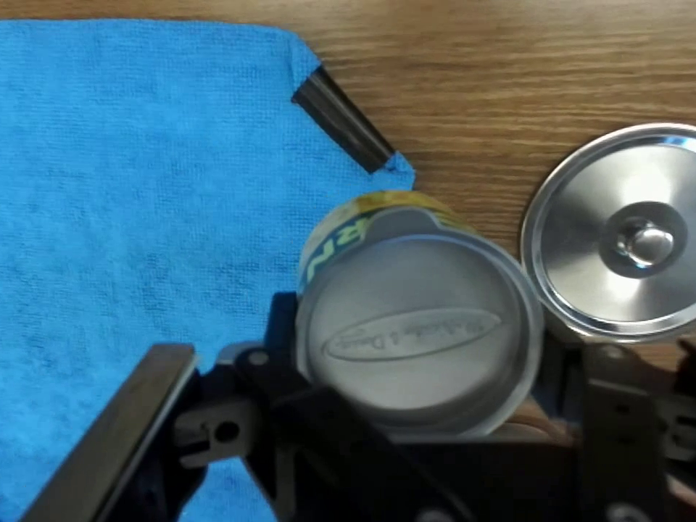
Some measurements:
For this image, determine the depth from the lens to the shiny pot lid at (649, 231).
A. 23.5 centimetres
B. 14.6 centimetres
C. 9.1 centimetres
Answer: A
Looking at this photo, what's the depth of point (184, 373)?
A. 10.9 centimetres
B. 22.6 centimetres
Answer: A
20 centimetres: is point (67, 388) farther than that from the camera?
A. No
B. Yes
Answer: B
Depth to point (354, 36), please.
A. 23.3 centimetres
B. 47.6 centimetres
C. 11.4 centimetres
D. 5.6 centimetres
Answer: A
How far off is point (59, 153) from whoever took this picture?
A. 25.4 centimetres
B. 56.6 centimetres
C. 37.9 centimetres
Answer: A
